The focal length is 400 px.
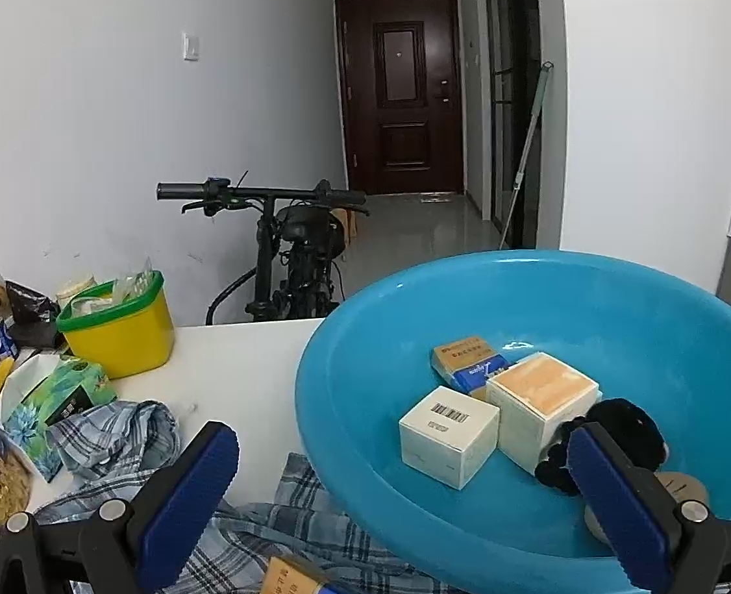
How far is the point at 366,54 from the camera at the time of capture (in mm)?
3434

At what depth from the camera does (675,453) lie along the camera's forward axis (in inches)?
8.83

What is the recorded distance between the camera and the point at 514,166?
7.951ft

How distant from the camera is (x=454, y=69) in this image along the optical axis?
338.9 centimetres

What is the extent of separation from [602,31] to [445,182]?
2920mm

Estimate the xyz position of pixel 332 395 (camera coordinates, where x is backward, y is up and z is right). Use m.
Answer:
(-0.221, -0.055, -0.019)

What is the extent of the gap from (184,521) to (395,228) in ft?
10.89

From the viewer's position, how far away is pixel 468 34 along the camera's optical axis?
2.92 meters

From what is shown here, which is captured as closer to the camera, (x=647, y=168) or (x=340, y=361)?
(x=340, y=361)

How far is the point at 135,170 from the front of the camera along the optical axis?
854mm

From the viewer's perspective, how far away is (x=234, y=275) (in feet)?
4.85

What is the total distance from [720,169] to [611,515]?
6.186ft

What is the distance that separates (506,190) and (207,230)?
2.13 m

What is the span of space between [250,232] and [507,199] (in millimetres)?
1794

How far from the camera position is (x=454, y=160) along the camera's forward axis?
3.82 m

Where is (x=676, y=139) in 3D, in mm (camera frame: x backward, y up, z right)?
(-1130, 645, 1211)

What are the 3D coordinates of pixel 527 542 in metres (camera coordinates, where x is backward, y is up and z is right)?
(-0.199, -0.153, 0.098)

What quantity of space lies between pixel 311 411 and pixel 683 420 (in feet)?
0.96

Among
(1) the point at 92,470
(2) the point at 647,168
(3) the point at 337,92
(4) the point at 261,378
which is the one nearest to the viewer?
(1) the point at 92,470

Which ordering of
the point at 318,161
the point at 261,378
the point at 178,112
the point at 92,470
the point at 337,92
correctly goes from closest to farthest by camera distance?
the point at 92,470, the point at 261,378, the point at 178,112, the point at 318,161, the point at 337,92

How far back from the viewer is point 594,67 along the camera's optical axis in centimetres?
109.3

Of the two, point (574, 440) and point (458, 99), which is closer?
point (574, 440)
